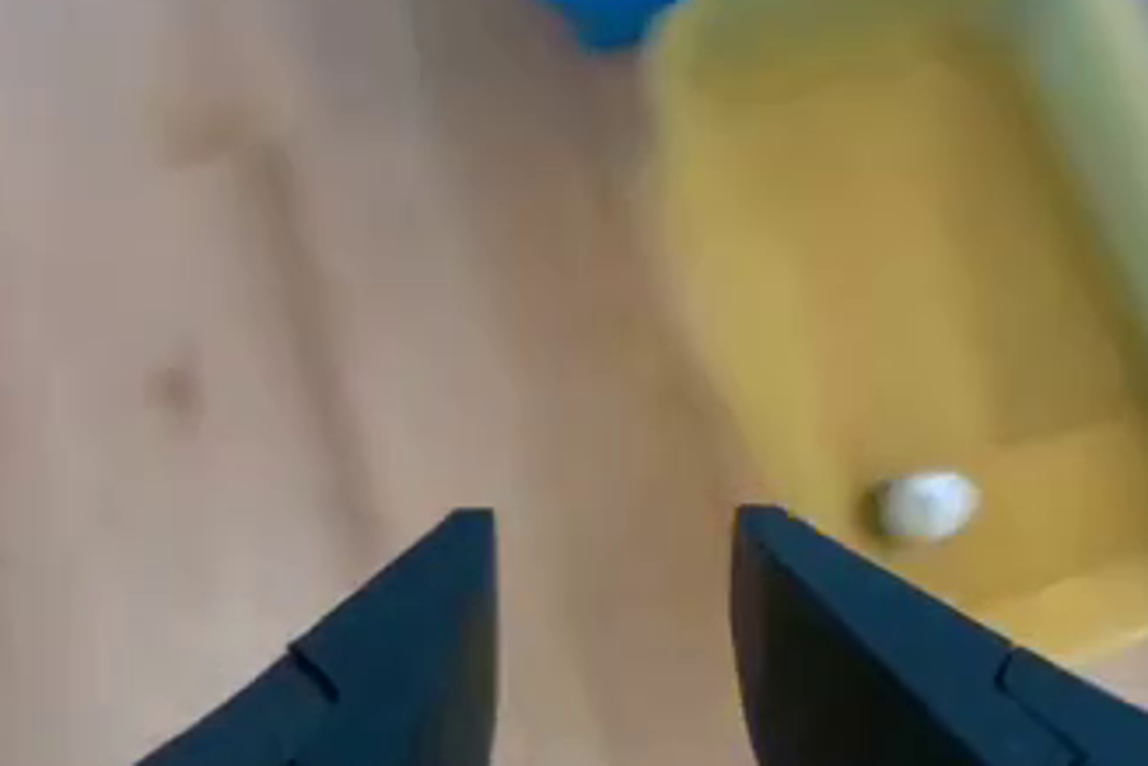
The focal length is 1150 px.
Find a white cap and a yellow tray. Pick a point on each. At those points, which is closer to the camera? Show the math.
White cap: at (929, 501), depth ≈ 31.3 cm
Yellow tray: at (992, 306), depth ≈ 34.5 cm
Comparison: 31.3 < 34.5
Answer: white cap
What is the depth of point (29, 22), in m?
0.359
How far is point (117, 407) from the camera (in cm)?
33.5
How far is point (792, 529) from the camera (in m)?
0.101
